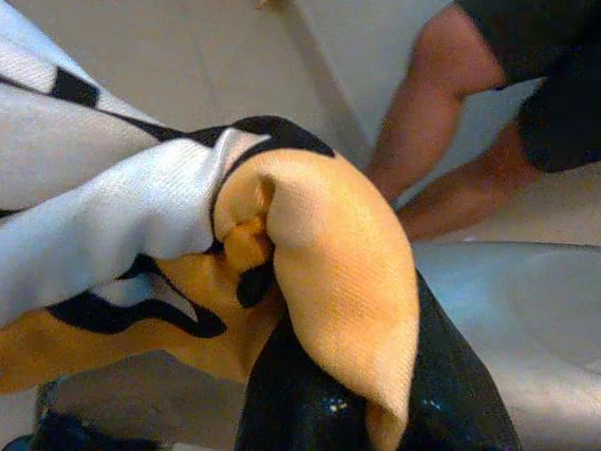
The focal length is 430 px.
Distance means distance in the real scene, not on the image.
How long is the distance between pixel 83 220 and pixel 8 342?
0.043m

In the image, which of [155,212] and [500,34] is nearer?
[155,212]

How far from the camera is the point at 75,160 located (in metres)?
0.076

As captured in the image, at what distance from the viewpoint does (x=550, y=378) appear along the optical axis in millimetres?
133

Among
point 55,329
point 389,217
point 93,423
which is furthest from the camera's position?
point 93,423

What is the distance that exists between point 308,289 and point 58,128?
5.3 centimetres

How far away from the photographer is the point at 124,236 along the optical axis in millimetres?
66

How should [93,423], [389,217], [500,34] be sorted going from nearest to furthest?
1. [389,217]
2. [93,423]
3. [500,34]

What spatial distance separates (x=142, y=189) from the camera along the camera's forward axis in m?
0.064

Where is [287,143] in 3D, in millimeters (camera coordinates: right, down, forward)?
(-2, -13, 67)

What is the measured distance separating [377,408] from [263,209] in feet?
0.103

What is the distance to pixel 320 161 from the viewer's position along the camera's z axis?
0.202 ft

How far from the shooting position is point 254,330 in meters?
0.080

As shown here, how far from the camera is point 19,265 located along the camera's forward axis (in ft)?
0.232

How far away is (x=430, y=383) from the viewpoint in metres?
0.057

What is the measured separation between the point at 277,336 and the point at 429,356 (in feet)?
0.076

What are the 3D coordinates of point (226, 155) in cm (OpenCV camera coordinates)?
(-1.1, -1.1, 6.6)

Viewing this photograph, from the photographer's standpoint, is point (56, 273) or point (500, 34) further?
point (500, 34)

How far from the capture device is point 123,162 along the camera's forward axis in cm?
6.6

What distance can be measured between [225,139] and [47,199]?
34 mm

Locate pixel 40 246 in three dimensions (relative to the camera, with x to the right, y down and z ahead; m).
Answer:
(-0.041, 0.003, 0.069)

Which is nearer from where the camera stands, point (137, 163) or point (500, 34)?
point (137, 163)

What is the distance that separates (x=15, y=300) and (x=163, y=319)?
0.99 inches
